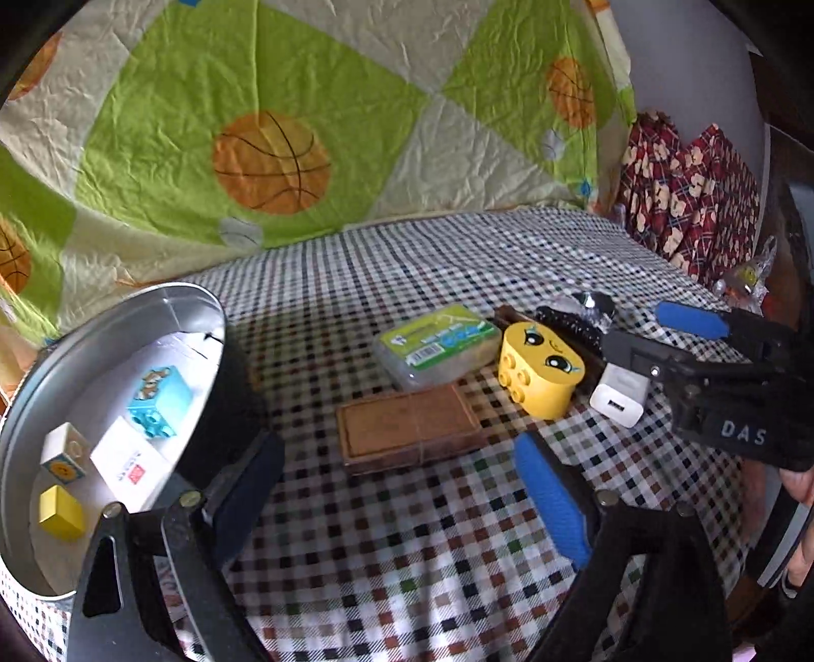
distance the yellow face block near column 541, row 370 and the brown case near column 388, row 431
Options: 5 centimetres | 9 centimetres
9 centimetres
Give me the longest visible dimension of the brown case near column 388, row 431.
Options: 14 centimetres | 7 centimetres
7 centimetres
